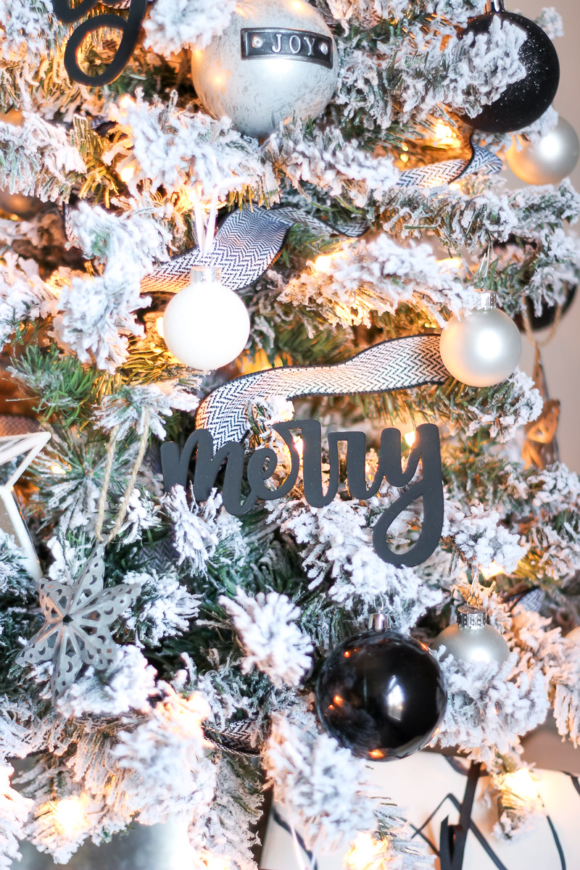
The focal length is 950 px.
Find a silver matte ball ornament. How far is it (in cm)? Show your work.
Pixel: (481, 344)
Opposite edges: (467, 383), (493, 294)
Size in the image = sqrt((493 - 467)**2 + (383 - 294)**2) = 93 px
Physical size ~ 6.3 cm
Distance = focal length * physical size / size in the image = 950 * 6.3 / 93 = 64.4 cm
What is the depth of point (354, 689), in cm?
57.3
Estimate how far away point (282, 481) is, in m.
0.665
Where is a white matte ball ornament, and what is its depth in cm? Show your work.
Pixel: (205, 322)
Opposite edges: (205, 267), (206, 370)
Size in the image = sqrt((206 - 205)**2 + (370 - 267)**2) = 103 px
Physical size ~ 6.4 cm
Distance = focal length * physical size / size in the image = 950 * 6.4 / 103 = 59.0 cm
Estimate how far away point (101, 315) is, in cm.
53.7
